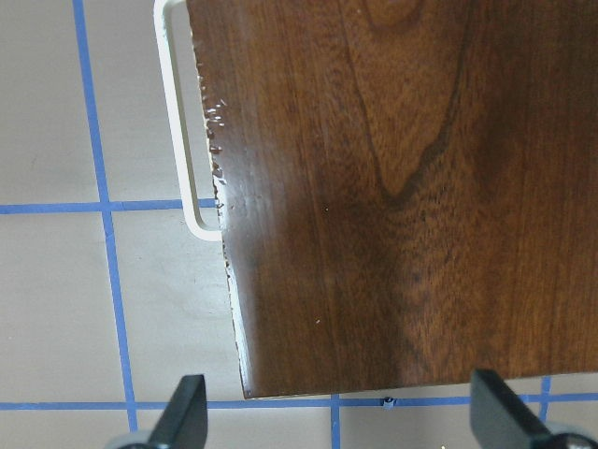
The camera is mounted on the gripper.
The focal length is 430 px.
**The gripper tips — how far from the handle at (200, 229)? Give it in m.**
0.173 m

